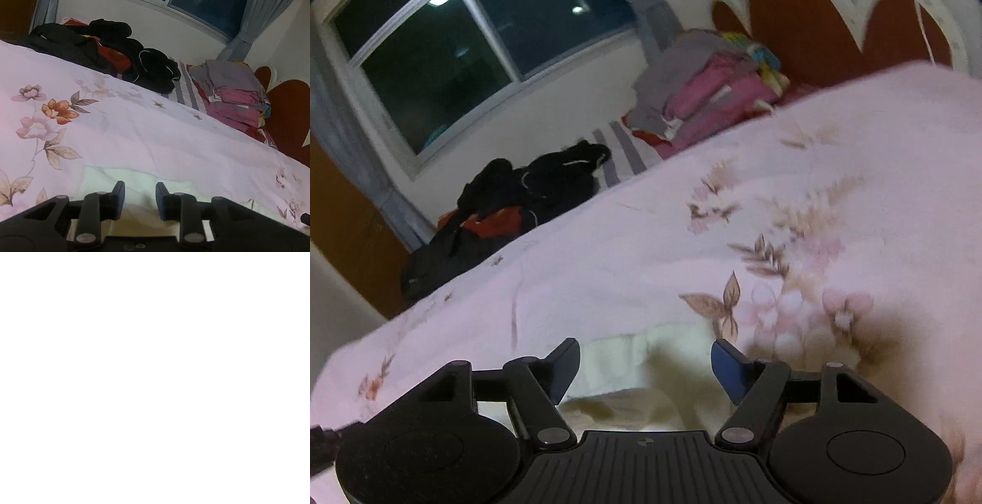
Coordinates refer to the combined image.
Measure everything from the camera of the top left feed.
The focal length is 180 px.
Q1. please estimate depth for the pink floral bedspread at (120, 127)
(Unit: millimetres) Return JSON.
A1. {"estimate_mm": 276}

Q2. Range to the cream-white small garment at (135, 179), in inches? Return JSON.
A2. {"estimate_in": 8.7}

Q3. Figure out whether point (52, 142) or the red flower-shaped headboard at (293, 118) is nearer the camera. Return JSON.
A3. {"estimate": "point (52, 142)"}

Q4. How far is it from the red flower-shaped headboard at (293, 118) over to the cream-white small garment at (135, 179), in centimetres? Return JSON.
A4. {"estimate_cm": 141.5}

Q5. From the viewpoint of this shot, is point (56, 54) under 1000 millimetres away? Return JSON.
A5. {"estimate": true}

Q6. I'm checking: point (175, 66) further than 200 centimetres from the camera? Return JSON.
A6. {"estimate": false}

